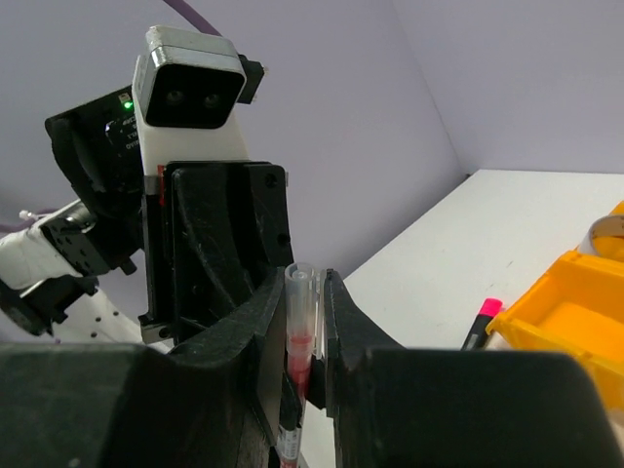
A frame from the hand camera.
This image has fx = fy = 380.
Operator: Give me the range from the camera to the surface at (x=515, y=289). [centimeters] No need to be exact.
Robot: Depth: 55 cm.
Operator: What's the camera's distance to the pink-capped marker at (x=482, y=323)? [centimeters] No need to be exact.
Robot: Maybe 52 cm.
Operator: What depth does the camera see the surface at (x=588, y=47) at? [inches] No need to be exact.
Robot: It's roughly 23 in from the lens.
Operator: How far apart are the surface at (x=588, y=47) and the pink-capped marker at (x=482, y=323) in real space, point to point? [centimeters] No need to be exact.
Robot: Around 45 cm, point to point.
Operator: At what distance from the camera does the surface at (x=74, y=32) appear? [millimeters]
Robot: Estimated at 601 mm.
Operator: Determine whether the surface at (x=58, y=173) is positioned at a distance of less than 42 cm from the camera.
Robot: No
